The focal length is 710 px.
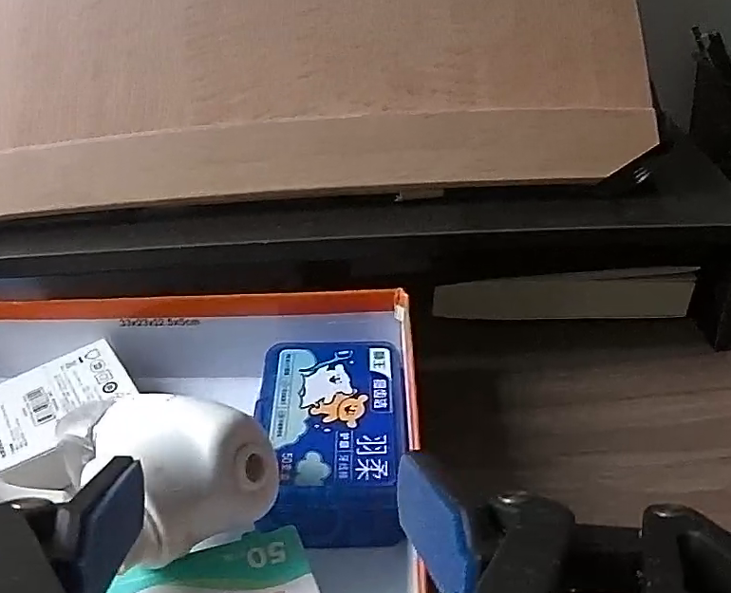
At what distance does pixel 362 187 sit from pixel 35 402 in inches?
7.12

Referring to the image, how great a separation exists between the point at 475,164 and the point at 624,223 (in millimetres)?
75

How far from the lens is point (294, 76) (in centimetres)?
33.8

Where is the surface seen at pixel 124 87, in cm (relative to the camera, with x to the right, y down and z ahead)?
(-12.2, -10.8, 33.9)

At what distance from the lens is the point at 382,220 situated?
1.053 feet

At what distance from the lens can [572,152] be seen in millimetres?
323

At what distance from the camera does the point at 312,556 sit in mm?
256

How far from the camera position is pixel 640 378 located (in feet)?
1.11

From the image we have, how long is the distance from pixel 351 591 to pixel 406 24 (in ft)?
0.86

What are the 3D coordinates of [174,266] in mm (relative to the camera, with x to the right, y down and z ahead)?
(-87, -14, 315)

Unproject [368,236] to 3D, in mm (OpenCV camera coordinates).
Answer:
(2, -26, 312)

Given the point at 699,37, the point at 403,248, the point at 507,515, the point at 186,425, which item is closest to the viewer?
the point at 507,515

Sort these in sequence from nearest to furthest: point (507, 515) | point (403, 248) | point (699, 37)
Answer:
point (507, 515) < point (403, 248) < point (699, 37)

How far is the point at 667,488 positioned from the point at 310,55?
10.35 inches

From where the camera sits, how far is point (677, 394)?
328 mm

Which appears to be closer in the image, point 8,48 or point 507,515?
point 507,515

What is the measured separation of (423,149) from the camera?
32.3cm

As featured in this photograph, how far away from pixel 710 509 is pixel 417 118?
220 millimetres

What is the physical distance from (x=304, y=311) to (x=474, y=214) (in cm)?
8.9

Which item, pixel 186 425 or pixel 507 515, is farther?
pixel 186 425

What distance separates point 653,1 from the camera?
1.490 ft

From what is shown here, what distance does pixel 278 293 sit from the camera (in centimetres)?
33.4

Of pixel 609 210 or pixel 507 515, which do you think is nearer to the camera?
pixel 507 515
